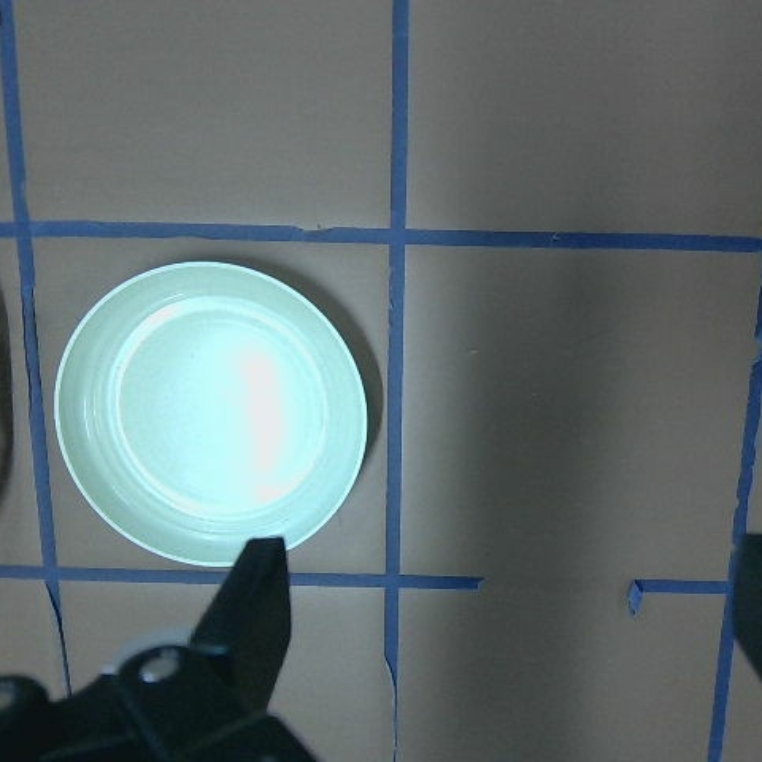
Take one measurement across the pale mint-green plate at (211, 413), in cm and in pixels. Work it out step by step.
Real size ≈ 19.8 cm
Opposite edges: (62, 452), (356, 371)
Size in pixels = √((356 - 62)² + (452 - 371)²) = 305 px
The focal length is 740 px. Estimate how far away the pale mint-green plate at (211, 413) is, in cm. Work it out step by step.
Distance from the camera = focal length × real size / size in pixels = 740 × 19.8 / 305 = 48.0 cm
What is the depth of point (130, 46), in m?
0.450
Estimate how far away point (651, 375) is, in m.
0.490
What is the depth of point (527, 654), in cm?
53.1
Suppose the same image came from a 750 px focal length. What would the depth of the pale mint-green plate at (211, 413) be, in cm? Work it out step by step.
Distance from the camera = focal length × real size / size in pixels = 750 × 19.8 / 305 = 48.7 cm
